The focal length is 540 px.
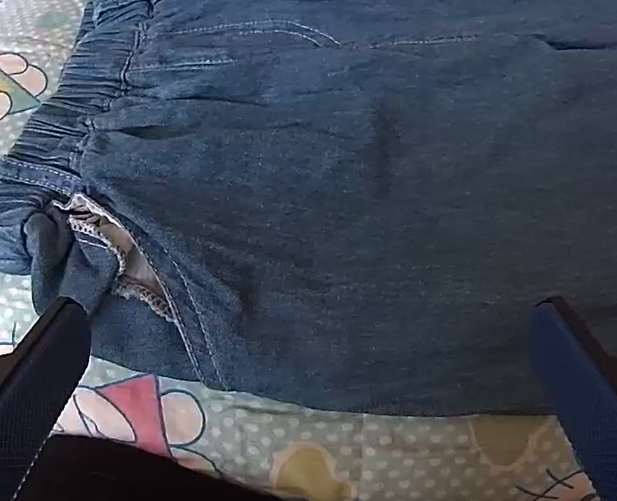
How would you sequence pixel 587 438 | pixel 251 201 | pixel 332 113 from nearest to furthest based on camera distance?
pixel 587 438
pixel 251 201
pixel 332 113

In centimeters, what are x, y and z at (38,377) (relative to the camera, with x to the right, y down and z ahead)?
(-4.8, 2.5, 8.7)

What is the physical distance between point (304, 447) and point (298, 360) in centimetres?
3.6

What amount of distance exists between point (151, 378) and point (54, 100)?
0.432 ft

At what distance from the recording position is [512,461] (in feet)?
0.585

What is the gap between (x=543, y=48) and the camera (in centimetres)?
23.2

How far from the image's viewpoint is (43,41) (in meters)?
0.270

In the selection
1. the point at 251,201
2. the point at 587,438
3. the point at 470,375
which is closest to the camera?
the point at 587,438

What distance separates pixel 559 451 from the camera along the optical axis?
177 mm

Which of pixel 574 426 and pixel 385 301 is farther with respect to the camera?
pixel 385 301

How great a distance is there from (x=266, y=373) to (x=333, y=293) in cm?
3.5

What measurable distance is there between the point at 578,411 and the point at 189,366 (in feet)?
0.401

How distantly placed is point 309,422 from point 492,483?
0.072 m

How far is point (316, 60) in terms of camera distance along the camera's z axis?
23.4 cm

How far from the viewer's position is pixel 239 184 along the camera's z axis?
198 millimetres

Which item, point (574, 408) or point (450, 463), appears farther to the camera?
point (450, 463)

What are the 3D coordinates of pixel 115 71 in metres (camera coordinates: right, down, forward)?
(-0.091, -0.082, 0.230)

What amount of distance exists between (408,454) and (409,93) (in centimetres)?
14.9

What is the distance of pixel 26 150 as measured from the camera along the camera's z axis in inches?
7.92

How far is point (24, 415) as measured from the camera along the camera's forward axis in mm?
82

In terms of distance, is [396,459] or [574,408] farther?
[396,459]

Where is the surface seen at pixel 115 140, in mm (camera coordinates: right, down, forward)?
(-77, -42, 202)

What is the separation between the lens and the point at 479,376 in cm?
17.3
